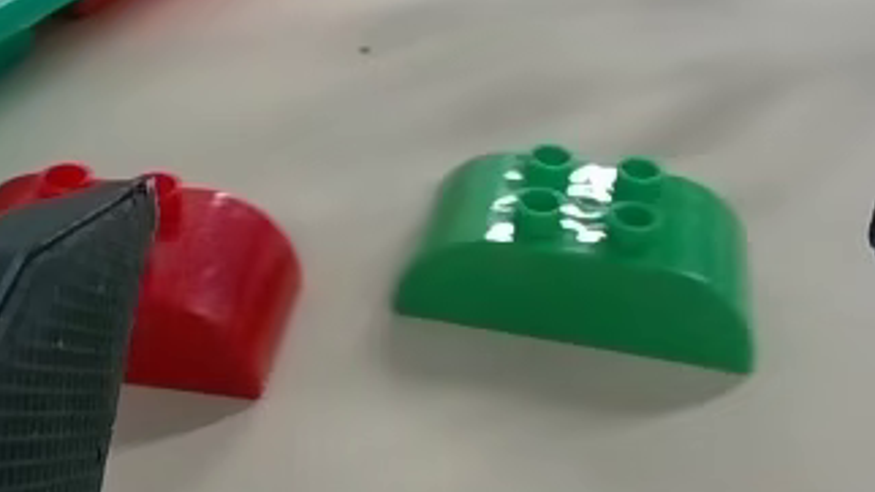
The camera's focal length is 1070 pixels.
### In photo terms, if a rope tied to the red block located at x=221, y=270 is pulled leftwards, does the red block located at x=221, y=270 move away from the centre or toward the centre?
Away from the centre

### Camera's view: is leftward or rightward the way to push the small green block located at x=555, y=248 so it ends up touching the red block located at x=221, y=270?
Leftward

